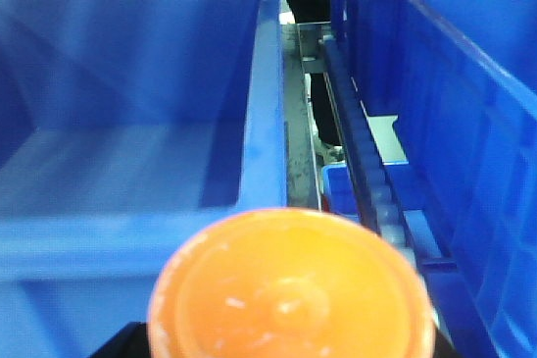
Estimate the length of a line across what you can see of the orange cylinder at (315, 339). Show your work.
Actual span ≈ 4.7 cm
Edge pixels: (149, 339), (435, 339)
Apparent span = 435 - 149 = 286 px
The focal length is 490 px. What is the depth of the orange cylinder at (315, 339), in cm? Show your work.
Distance from the camera = focal length · actual span / apparent span = 490 · 4.7 / 286 = 8.1 cm
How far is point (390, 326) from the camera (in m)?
0.079
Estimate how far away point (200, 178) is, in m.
0.511
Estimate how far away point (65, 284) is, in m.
0.193
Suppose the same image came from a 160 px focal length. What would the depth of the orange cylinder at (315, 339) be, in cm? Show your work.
Distance from the camera = focal length · actual span / apparent span = 160 · 4.7 / 286 = 2.6 cm
